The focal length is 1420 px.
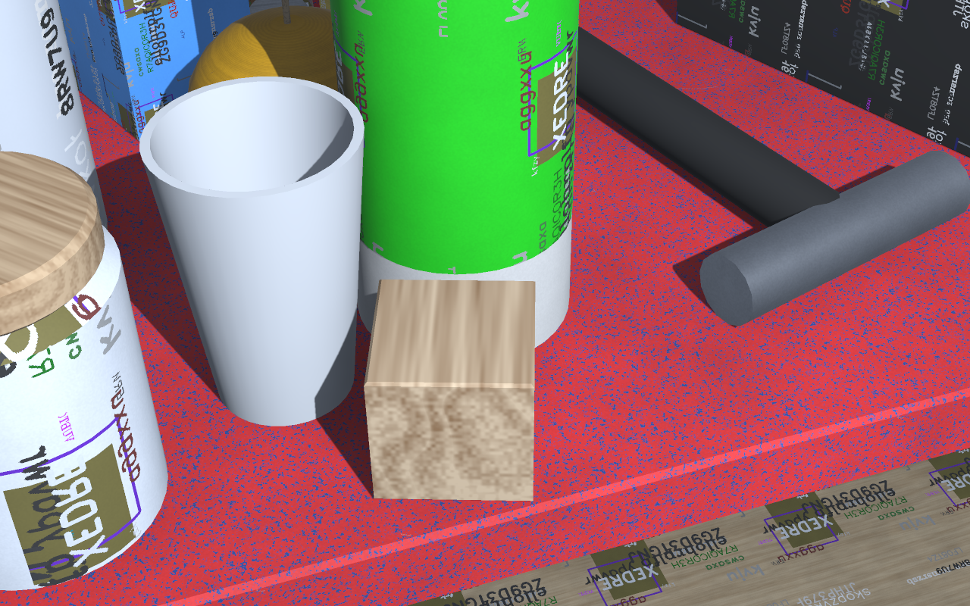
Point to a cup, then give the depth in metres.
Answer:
(266,242), 0.404 metres

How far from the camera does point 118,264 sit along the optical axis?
0.382 meters

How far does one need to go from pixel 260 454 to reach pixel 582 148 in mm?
207

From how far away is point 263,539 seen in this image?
1.389 feet

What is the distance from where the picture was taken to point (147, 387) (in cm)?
41.0

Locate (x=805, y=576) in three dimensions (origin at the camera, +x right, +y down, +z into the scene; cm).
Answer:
(34.3, 29.2, 152.2)

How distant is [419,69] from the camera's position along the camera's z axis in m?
0.410

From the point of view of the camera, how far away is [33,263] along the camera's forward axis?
35.1cm

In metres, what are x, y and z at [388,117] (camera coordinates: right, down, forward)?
(-0.029, -0.055, 0.425)

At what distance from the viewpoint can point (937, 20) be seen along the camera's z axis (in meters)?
0.557

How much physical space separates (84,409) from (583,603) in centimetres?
117.7

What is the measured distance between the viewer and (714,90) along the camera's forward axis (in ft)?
2.027

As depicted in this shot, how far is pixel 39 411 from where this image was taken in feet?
1.200

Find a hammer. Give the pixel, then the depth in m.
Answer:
(770, 191), 0.523 m

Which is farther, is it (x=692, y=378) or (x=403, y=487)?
(x=692, y=378)

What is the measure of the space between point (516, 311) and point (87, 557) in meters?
0.143

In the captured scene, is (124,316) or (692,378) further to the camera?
(692,378)

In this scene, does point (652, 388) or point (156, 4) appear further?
point (156, 4)

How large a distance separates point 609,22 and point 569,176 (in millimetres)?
225
